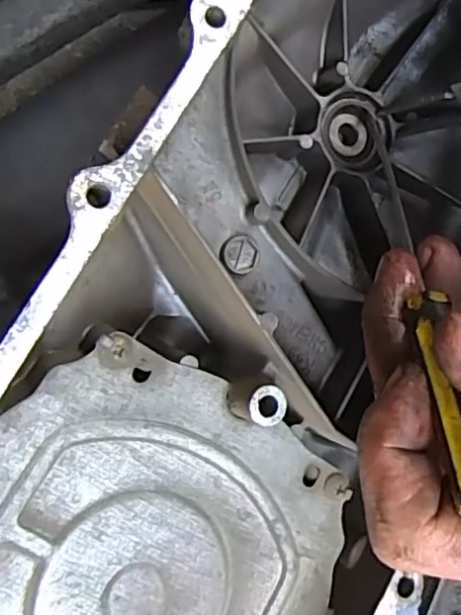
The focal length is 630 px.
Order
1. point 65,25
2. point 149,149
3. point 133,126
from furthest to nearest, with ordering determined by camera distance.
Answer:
1. point 65,25
2. point 133,126
3. point 149,149

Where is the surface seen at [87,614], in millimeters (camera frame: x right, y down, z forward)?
(-40, 86, 197)

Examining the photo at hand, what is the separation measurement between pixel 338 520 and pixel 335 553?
0.01 meters

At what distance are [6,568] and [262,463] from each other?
80mm

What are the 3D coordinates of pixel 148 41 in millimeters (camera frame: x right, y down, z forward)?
(-53, -173, 395)

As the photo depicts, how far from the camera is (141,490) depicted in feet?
0.67

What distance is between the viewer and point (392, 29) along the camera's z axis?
0.28 meters

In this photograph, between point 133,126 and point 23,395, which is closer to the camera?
point 23,395

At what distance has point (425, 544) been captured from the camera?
15.0 cm

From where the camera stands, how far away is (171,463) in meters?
0.21

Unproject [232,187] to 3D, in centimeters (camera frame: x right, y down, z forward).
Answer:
(0.1, -4.1, 21.3)

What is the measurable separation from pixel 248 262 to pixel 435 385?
0.08 metres

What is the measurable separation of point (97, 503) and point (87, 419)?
2.4 centimetres

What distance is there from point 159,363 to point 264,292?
0.148 feet

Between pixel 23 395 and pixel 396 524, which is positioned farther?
pixel 23 395

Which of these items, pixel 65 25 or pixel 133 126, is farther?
pixel 65 25

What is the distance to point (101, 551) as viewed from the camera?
0.20 m

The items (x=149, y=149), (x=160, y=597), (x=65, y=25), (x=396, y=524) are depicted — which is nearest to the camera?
(x=396, y=524)

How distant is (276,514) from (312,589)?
0.03 m

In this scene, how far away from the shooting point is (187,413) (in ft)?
0.68

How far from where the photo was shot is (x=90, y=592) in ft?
0.65

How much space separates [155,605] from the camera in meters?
0.20

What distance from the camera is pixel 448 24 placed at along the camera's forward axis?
0.27 m
